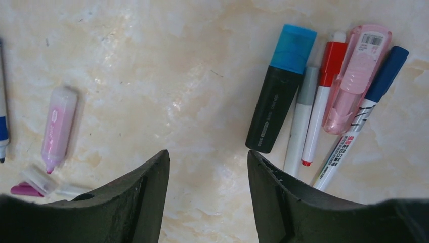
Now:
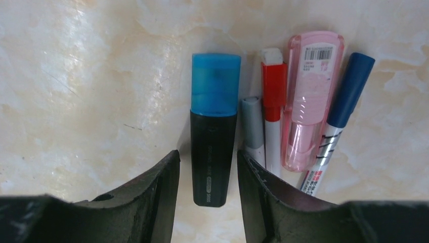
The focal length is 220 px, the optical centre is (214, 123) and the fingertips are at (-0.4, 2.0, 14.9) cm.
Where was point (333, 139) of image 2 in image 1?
[367, 110]
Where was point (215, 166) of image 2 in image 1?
[274, 115]
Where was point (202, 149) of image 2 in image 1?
[269, 97]
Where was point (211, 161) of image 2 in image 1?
[273, 108]
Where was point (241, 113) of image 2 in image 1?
[303, 76]
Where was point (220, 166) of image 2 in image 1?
[278, 115]
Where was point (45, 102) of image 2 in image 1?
[159, 40]
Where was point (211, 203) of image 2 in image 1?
[260, 148]
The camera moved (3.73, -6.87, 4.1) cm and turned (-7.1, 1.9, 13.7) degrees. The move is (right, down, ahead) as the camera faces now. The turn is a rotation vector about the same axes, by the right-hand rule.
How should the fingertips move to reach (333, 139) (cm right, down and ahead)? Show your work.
Match in image 1: (367, 110)
Lens distortion: small
With the camera's turn undone = (367, 110) rotated by (7.1, -1.9, -13.7) degrees = (350, 48)
Disparity in y = 48 - 139 = -91 px
Pixels from centre = 48 - 123 = -75 px
Depth = (focal length * move down - pixels from centre * move ahead) / disparity = (220 * (-6.87) - (-75) * 4.1) / (-91) = (-1511.4 - (-307.5)) / (-91) = -1203.9 / (-91) = 13.2 cm
Right of the camera = (x - centre x) * depth / focal length = (333 - 214) * 13.2 / 220 = 7.1 cm
Down from the camera = (y - centre y) * depth / focal length = (139 - 123) * 13.2 / 220 = 1.0 cm
From the fingertips = (right, down, depth) - fingertips = (7.1, 1.0, 13.2) - (-0.4, 2.0, 14.9) = (7.5, -1.0, -1.7) cm
Between the fingers? no
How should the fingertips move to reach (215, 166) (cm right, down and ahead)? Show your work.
Match in image 1: (274, 115)
Lens distortion: small
With the camera's turn undone = (274, 115) rotated by (7.1, -1.9, -13.7) degrees = (260, 75)
Disparity in y = 75 - 166 = -91 px
Pixels from centre = 75 - 123 = -48 px
Depth = (focal length * move down - pixels from centre * move ahead) / disparity = (220 * (-6.87) - (-48) * 4.1) / (-91) = (-1511.4 - (-196.8)) / (-91) = -1314.6 / (-91) = 14.4 cm
Right of the camera = (x - centre x) * depth / focal length = (215 - 214) * 14.4 / 220 = 0.1 cm
Down from the camera = (y - centre y) * depth / focal length = (166 - 123) * 14.4 / 220 = 2.8 cm
From the fingertips = (right, down, depth) - fingertips = (0.1, 2.8, 14.4) - (-0.4, 2.0, 14.9) = (0.5, 0.8, -0.5) cm
Between the fingers? yes
